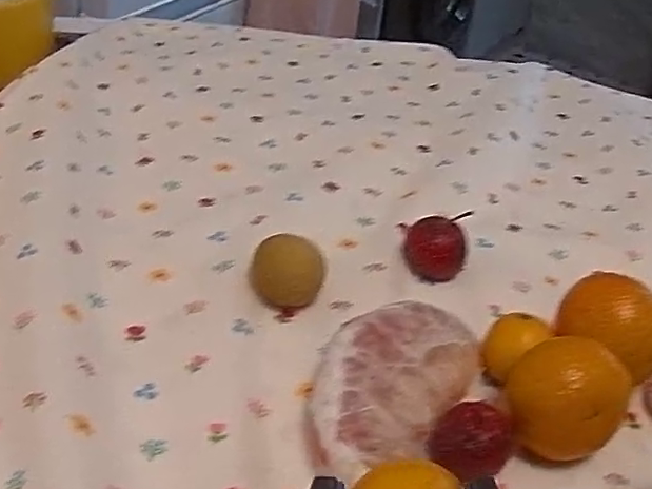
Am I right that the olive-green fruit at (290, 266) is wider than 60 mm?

no

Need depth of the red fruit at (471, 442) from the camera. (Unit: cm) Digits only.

23

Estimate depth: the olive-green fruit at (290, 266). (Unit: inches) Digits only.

11

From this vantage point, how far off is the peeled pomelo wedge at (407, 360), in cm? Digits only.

25

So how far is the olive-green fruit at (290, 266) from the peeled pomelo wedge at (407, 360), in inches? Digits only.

2

